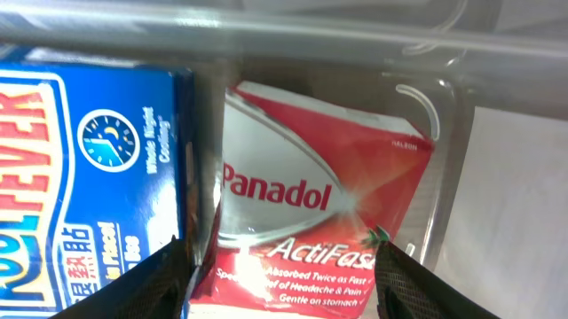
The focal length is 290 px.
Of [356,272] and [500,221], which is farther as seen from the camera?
[500,221]

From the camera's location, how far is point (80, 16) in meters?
0.115

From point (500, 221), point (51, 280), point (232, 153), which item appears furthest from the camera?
point (500, 221)

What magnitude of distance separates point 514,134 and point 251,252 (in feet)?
0.432

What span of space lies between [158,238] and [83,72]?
0.198ft

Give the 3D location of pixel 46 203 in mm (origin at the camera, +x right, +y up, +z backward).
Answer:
(-82, -16, -100)

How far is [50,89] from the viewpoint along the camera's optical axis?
90mm

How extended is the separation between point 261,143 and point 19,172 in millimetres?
84

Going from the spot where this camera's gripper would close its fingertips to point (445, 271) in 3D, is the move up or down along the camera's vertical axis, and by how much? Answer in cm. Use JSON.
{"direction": "down", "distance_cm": 2.6}

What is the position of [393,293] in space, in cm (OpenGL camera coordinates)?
(3.2, -3.8, -8.1)

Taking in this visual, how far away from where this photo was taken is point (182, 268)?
0.291 ft

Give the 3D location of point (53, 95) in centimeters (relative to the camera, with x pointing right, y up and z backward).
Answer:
(-7.2, 2.0, -9.0)

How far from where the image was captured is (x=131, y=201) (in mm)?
100

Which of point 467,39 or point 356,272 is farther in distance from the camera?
point 467,39

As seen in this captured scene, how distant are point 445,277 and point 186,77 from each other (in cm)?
16.3

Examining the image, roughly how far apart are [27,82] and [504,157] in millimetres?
193

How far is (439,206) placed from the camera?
14.3 centimetres

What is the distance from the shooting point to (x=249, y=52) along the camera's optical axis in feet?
0.397

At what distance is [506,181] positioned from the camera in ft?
0.458

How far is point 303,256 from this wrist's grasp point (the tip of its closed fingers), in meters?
0.008

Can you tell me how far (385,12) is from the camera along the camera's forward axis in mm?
118

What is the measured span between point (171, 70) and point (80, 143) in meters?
0.039

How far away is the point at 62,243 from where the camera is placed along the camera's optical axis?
0.104 metres

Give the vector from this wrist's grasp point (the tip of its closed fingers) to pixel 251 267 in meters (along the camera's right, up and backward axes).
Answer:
(-0.010, -0.002, -0.001)

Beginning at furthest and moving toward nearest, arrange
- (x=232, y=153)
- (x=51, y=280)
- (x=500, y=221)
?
(x=500, y=221) → (x=51, y=280) → (x=232, y=153)

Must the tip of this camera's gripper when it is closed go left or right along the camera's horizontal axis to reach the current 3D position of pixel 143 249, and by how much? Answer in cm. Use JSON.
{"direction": "left", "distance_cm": 5.0}

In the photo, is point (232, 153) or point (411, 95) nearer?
point (232, 153)
